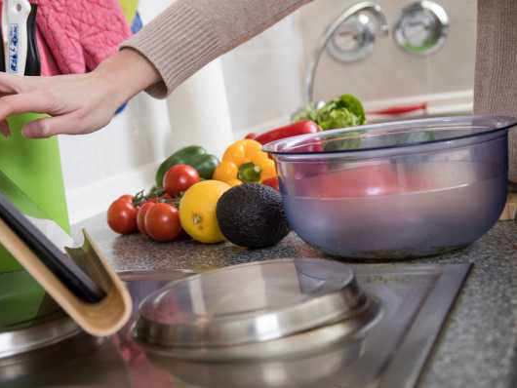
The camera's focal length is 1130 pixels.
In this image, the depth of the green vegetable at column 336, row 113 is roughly 2.070 metres.
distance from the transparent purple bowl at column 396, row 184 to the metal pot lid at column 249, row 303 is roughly 0.225 metres
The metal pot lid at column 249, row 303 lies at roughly 0.914 metres from the camera.
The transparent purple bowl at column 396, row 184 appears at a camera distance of 1.055 metres.
